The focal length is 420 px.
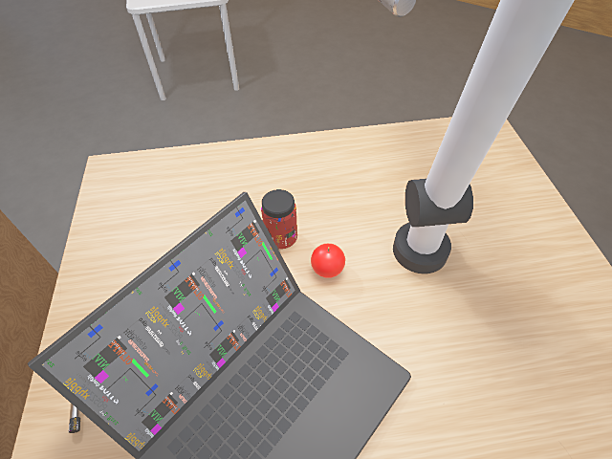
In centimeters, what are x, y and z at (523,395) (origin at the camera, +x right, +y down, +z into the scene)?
(31.9, 24.3, 60.9)

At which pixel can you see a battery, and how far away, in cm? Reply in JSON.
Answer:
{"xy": [75, 420], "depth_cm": 58.4}

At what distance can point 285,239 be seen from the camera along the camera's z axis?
748 mm

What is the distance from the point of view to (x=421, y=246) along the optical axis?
70.8cm

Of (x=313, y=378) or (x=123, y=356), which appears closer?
(x=123, y=356)

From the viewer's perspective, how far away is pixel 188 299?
568 mm

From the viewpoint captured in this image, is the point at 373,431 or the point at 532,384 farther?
the point at 532,384

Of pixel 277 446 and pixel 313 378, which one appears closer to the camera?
pixel 277 446

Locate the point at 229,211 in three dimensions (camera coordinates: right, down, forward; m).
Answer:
(-0.108, -0.025, 0.591)

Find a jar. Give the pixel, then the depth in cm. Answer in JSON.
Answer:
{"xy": [280, 217], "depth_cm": 70.1}

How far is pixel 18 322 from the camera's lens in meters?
1.061

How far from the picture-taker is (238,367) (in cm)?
62.8

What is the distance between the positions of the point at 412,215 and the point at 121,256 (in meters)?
0.528

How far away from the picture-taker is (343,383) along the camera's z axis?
0.611 meters

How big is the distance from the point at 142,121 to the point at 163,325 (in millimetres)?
1729

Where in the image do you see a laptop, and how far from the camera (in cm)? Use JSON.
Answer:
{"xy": [223, 357], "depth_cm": 62.0}

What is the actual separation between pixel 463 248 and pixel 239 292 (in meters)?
0.423

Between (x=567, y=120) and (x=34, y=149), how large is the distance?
2505 millimetres

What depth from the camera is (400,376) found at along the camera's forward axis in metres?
0.616

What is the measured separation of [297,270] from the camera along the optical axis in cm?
74.7
